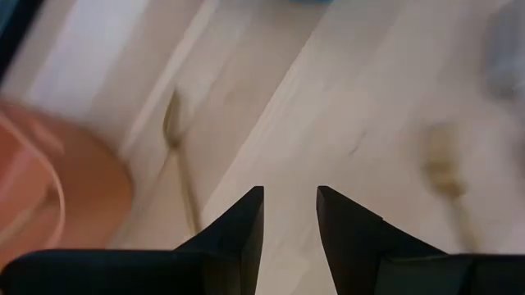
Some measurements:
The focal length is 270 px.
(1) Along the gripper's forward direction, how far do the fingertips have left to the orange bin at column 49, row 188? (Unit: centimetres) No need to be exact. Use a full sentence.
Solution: Projected onto the approach axis, the distance from the fingertips to the orange bin at column 49, row 188 comes to 12 centimetres.
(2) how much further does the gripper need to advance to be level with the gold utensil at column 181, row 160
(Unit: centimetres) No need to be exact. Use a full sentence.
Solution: The axial distance from the jaws to the gold utensil at column 181, row 160 is 11 centimetres.
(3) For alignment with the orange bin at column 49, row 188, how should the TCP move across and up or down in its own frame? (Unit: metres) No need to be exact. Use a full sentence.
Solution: In the gripper frame, pointing the fingers straight at the orange bin at column 49, row 188 calls for a shift of 0.21 metres left and 0.06 metres down.
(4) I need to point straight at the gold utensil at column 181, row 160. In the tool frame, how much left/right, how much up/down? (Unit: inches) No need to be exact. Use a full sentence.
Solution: The sideways and vertical offset from the gripper's axis to the gold utensil at column 181, row 160 is 3 inches left and 1 inch down.
